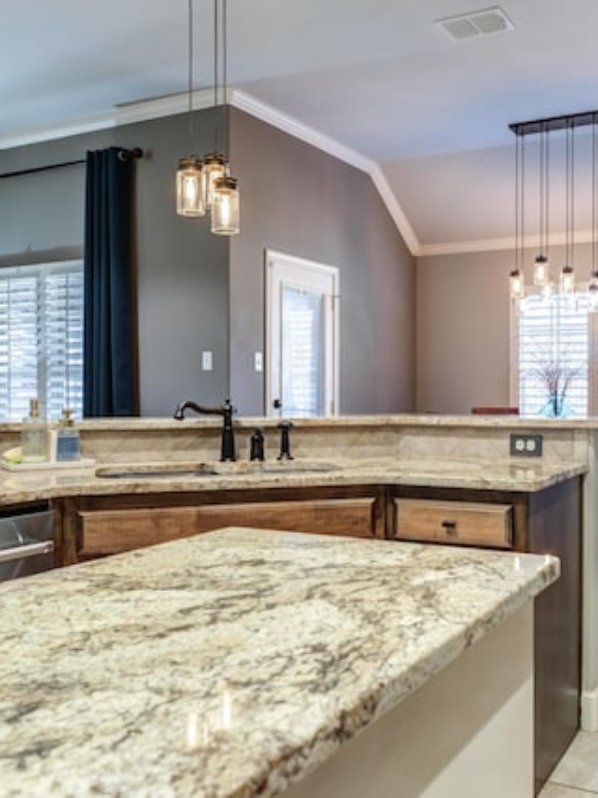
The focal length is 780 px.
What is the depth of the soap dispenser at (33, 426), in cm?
267.0
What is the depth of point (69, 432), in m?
2.691
